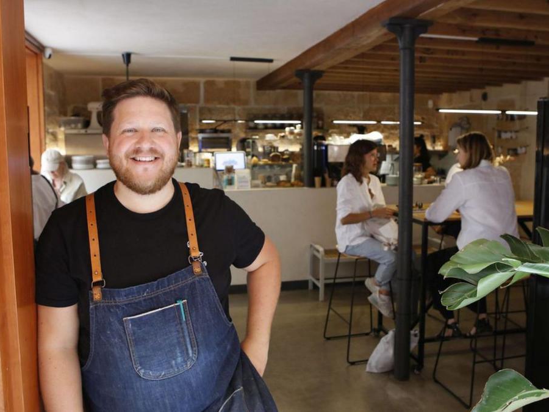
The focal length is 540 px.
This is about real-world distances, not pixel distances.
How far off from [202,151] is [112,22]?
15.2ft

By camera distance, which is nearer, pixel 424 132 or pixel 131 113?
pixel 131 113

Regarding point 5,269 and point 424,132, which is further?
point 424,132

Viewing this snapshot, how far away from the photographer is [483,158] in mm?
3527

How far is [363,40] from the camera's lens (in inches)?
182

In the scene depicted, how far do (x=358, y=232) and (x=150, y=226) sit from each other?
2.76 meters

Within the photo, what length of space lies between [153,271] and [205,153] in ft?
27.0

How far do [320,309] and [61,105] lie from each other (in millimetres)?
5494

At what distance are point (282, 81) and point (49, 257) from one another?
706cm

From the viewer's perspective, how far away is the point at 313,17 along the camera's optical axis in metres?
4.46

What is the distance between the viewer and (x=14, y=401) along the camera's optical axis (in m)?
1.23

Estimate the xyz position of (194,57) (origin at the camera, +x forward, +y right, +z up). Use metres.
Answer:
(6.67, -0.98, 1.83)

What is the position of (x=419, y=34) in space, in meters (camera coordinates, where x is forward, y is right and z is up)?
(3.75, 1.00, 1.18)

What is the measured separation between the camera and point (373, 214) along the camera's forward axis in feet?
12.9

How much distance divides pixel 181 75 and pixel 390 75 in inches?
130

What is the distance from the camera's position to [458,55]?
6.16 meters

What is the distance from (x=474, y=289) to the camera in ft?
3.73

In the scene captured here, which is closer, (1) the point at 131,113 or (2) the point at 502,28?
(1) the point at 131,113

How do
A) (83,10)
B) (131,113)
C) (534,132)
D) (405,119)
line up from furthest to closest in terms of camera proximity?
(534,132) > (83,10) > (405,119) > (131,113)

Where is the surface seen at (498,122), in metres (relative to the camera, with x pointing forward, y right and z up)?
(9.32, 3.85, 1.44)

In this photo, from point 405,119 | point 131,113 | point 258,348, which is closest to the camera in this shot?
point 131,113

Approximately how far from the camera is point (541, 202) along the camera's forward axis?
8.27 feet

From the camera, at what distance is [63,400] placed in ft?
4.39
